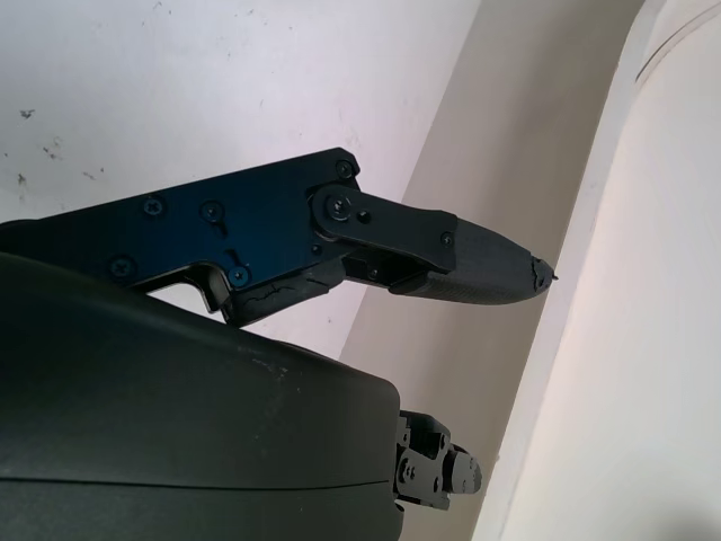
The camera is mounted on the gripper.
Query: Point 190,253 and point 106,42: distance?
a: 74 mm
b: 222 mm
c: 128 mm
Result: b
Query: depth check: point 109,25 vs point 190,253, which is farther
a: point 190,253
b: point 109,25
Result: b
Query: Which one is more in the foreground, point 106,42 or point 384,24?
a: point 384,24
b: point 106,42
Result: b
Query: What's the distance from my viewpoint to point 150,263?
a: 41 mm
b: 70 mm
c: 197 mm
d: 117 mm
Result: b
Query: Estimate how far from the lens point 282,18 is.
a: 339 mm
b: 181 mm
Result: a
Query: Does the gap between the lens and point 21,151 exceed 400 mm?
a: Yes
b: No
Result: b
